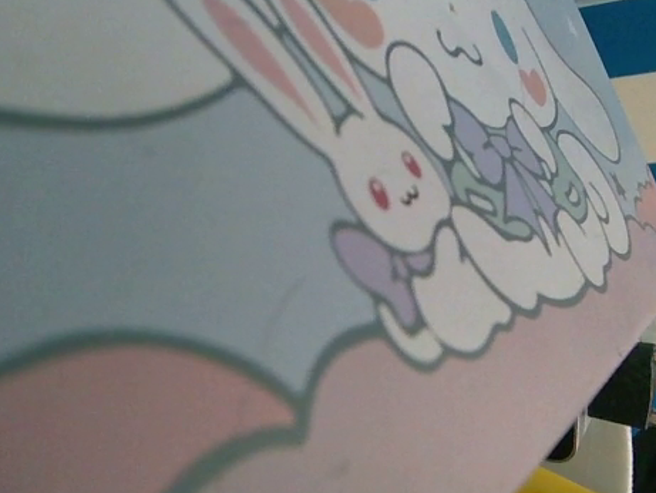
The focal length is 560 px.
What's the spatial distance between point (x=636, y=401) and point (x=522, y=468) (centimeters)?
about 10.5cm

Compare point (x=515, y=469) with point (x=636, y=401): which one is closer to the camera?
point (x=515, y=469)

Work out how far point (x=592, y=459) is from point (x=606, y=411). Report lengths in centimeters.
about 1.7cm

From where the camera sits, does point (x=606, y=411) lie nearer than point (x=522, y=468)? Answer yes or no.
no

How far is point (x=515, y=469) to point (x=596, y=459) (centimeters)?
about 11.3cm

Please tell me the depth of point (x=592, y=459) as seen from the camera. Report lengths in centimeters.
about 15.4cm

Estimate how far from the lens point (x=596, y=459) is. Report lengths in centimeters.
about 15.4cm

